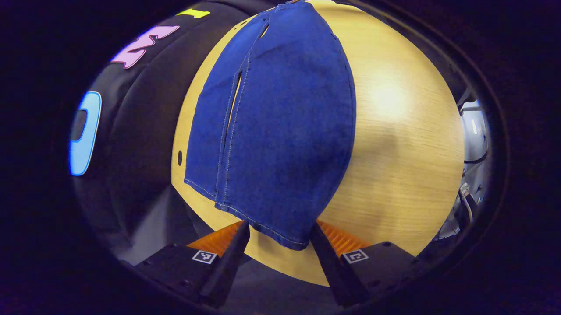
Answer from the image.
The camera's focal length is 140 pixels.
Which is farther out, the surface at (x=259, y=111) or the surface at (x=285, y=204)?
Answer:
That would be the surface at (x=259, y=111).
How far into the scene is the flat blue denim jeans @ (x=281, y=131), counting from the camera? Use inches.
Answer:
6.5 inches, roughly.
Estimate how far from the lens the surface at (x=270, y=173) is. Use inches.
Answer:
The surface at (x=270, y=173) sits about 6.8 inches away.
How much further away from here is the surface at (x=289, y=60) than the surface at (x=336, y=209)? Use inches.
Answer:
It's 1.2 inches deeper.
